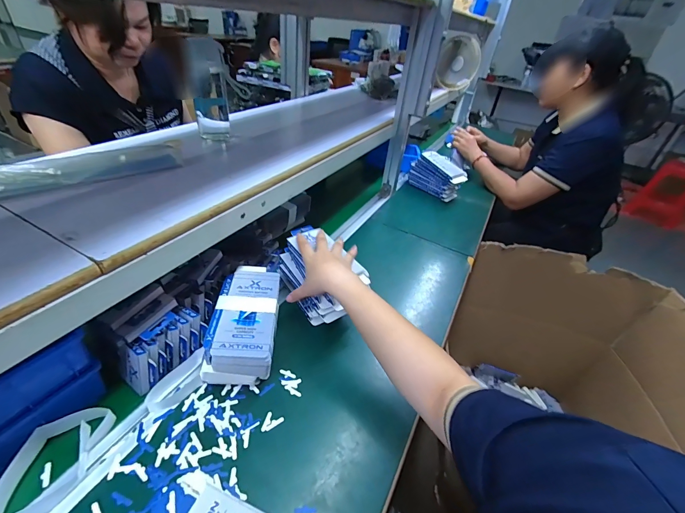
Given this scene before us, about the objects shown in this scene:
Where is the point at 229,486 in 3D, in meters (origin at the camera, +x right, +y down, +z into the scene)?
(-0.133, 0.271, 0.373)

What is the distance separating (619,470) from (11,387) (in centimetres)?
55.4

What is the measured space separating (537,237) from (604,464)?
123.7 cm

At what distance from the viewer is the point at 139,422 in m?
0.418

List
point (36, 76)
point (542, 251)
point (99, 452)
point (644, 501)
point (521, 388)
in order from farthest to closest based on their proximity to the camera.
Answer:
point (521, 388), point (542, 251), point (36, 76), point (99, 452), point (644, 501)

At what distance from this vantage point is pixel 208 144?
59.4 cm

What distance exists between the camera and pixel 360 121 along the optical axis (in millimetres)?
1074

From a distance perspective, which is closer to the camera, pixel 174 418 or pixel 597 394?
pixel 174 418

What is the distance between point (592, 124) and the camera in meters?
0.927

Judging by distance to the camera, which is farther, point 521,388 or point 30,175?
point 521,388

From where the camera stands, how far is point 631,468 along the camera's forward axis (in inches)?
6.75

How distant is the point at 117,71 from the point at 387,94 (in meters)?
0.781

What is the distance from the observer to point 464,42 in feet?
4.297

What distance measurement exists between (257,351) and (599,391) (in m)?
1.153

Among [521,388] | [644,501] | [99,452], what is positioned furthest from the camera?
[521,388]

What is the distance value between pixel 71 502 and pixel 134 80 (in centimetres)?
93.0

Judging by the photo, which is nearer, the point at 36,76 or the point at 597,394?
the point at 36,76

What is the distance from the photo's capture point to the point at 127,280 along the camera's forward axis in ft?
1.241

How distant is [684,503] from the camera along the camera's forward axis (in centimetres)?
14.6

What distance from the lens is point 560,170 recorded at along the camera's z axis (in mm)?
951

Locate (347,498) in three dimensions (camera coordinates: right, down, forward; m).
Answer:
(0.006, 0.291, 0.380)

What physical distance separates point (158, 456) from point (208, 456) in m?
0.058

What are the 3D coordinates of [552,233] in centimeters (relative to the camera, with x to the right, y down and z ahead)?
(77.6, -8.6, 117.1)
